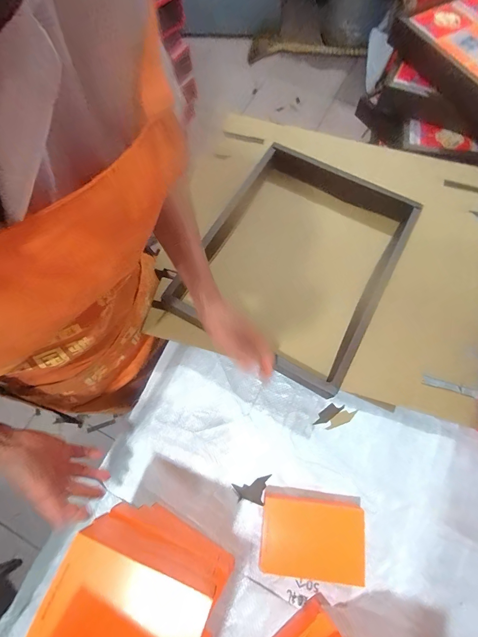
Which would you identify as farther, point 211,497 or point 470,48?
point 470,48

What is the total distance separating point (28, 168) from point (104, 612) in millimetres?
427

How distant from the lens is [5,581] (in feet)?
3.269

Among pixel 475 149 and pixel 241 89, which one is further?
pixel 241 89

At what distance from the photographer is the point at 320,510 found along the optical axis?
1.639ft

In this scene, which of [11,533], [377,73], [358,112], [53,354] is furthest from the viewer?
[377,73]

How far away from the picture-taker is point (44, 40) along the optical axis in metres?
0.136

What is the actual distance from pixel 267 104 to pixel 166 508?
199.0 centimetres

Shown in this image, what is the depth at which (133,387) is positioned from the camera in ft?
2.331

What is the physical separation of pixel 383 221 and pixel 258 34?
1815 mm

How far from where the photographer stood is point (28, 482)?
0.352 meters

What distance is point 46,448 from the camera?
0.392 metres

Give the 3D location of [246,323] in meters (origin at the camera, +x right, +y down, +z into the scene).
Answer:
(0.009, 0.007, 0.413)

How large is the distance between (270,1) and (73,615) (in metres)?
2.425

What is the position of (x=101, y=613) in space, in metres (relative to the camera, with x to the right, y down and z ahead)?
(-0.146, 0.313, 0.332)

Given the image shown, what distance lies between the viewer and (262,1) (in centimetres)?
169.6

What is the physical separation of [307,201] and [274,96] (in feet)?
4.730

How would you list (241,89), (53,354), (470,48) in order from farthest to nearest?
1. (241,89)
2. (470,48)
3. (53,354)

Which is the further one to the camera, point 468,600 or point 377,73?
point 377,73

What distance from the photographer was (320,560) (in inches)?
18.01

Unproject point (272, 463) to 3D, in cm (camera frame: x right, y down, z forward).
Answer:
(5.8, 24.9, 53.6)

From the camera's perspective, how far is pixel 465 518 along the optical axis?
51.3 cm

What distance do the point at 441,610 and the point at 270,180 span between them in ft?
2.707
